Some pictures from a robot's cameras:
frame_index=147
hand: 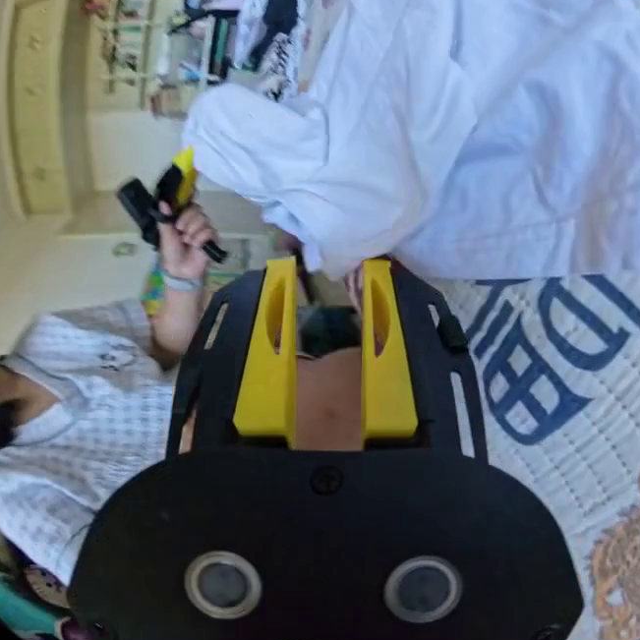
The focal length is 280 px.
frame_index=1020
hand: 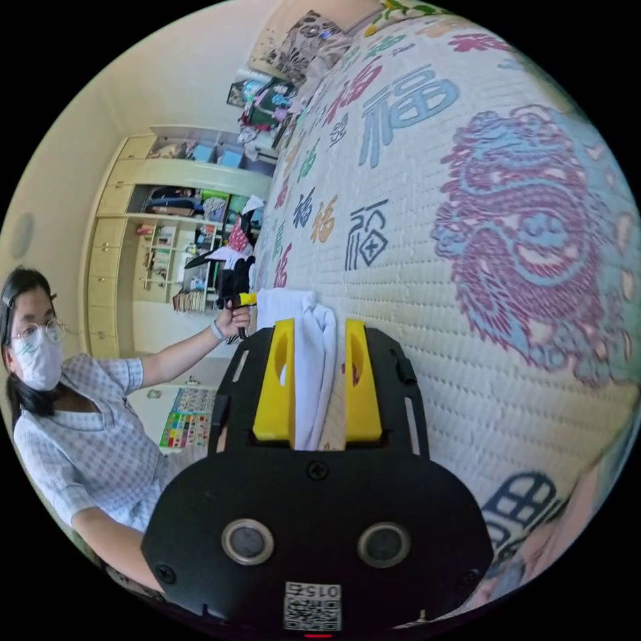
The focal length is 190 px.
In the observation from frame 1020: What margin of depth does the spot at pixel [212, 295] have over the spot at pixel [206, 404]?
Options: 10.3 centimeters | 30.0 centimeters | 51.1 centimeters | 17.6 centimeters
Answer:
51.1 centimeters
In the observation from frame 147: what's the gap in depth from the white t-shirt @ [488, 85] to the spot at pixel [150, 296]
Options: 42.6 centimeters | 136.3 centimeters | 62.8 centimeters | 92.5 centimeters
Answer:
136.3 centimeters
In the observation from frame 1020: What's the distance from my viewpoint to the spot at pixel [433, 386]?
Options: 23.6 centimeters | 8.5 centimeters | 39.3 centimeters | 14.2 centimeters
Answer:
8.5 centimeters
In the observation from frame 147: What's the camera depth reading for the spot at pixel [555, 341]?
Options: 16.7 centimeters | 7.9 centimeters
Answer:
7.9 centimeters
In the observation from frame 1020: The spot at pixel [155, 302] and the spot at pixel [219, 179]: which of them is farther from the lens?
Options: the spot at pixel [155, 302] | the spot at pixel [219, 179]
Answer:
the spot at pixel [155, 302]
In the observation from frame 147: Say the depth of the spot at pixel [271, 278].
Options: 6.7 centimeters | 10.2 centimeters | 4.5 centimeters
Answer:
10.2 centimeters
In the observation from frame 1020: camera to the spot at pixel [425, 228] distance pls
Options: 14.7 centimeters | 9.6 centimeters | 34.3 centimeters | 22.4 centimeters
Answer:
9.6 centimeters
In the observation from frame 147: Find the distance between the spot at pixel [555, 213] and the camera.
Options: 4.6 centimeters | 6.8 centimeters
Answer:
6.8 centimeters
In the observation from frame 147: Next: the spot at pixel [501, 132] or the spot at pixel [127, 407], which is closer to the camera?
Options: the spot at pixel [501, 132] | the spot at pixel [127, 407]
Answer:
the spot at pixel [501, 132]
